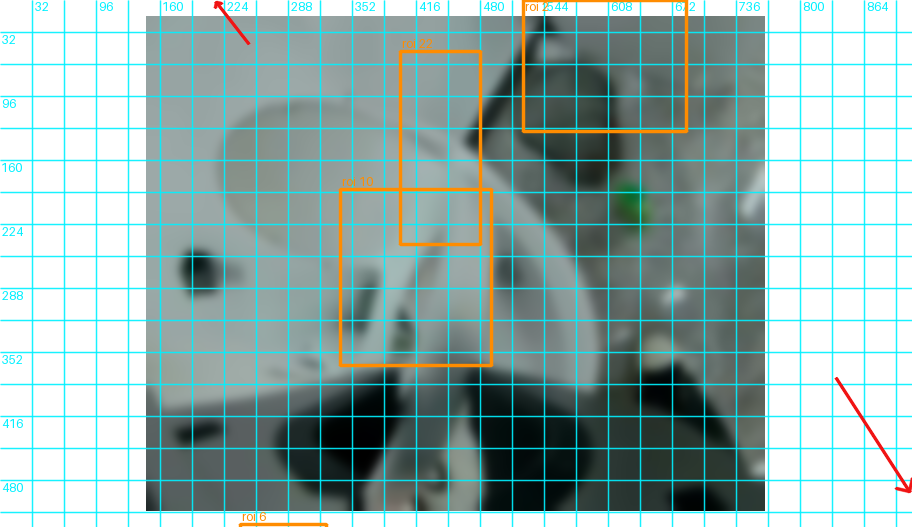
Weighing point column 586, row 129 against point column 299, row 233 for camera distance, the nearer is point column 299, row 233.
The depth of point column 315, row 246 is 43.1 centimeters.
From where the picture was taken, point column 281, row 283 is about 81.4 centimeters away.
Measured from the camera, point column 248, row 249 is 60.9 centimeters away.
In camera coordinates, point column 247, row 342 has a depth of 92.7 centimeters.
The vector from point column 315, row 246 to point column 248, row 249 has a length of 54.0 centimeters.
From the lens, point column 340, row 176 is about 35.7 centimeters away.
